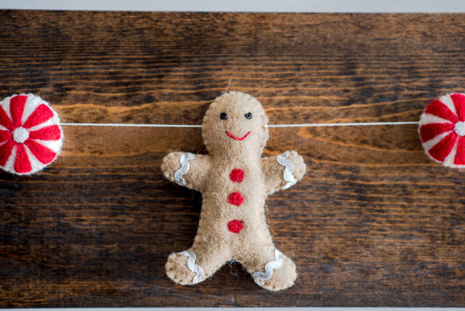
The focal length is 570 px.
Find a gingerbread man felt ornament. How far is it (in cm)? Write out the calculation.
Position in the image: (233, 195)
Endpoints: (233, 259), (235, 92)
Size in the image = √((235 − 233)² + (259 − 92)²) = 167 px
True size ≈ 9.3 cm
Distance from the camera = focal length × true size / size in the image = 570 × 9.3 / 167 = 31.7 cm
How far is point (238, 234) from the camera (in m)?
0.32
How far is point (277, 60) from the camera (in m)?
0.35
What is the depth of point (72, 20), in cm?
35.6
